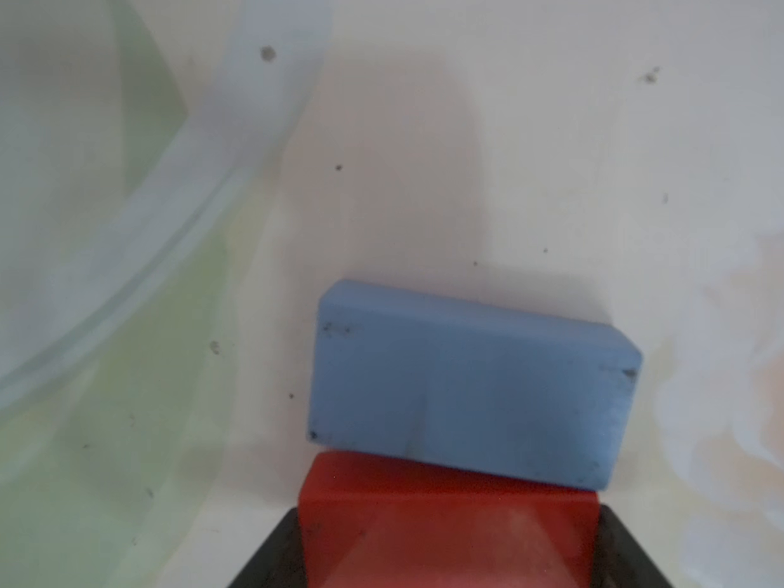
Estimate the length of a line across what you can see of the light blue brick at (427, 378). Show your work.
Physical size ≈ 5.9 cm
Opposite edges: (315, 359), (627, 413)
Size in the image = √((627 − 315)² + (413 − 359)²) = 317 px
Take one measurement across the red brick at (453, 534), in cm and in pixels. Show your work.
Physical size ≈ 5.8 cm
Opposite edges: (302, 532), (594, 537)
Size in the image = √((594 − 302)² + (537 − 532)²) = 292 px
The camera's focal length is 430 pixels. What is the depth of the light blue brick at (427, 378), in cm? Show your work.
Depth = focal length × physical size / size in the image = 430 × 5.9 / 317 = 8.0 cm
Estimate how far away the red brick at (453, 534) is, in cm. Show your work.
Depth = focal length × physical size / size in the image = 430 × 5.8 / 292 = 8.5 cm
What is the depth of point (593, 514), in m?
0.08
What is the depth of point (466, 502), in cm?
8.4
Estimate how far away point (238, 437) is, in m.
0.10
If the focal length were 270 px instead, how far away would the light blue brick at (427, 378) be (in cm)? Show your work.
Depth = focal length × physical size / size in the image = 270 × 5.9 / 317 = 5.0 cm
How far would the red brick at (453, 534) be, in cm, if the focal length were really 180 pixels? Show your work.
Depth = focal length × physical size / size in the image = 180 × 5.8 / 292 = 3.6 cm
